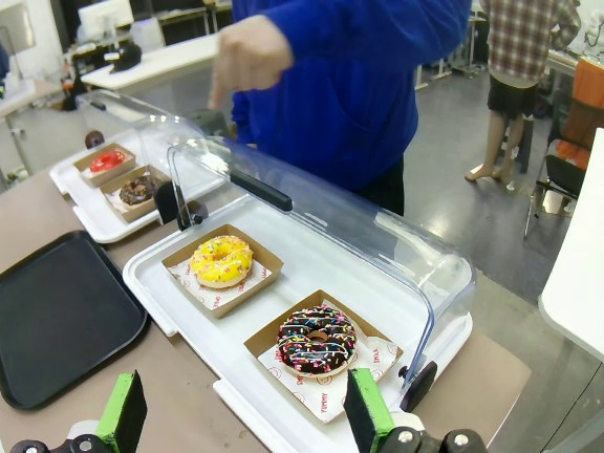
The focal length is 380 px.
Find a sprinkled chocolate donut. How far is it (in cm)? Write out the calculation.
Location: (316, 340)
Edges: (278, 340), (356, 340)
Size in the image = 356 - 278 = 78 px
Physical size ≈ 9.0 cm
Depth = focal length * physical size / size in the image = 380 * 9.0 / 78 = 43.8 cm
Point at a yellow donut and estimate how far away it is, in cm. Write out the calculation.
Location: (220, 262)
Edges: (195, 275), (248, 248)
Size in the image = sqrt((248 - 195)^2 + (275 - 248)^2) = 59 px
Physical size ≈ 8.7 cm
Depth = focal length * physical size / size in the image = 380 * 8.7 / 59 = 56.0 cm
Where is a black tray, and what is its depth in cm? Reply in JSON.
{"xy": [62, 314], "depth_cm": 54.9}
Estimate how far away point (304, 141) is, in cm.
71.4
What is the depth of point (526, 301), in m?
1.441
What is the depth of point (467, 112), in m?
3.004
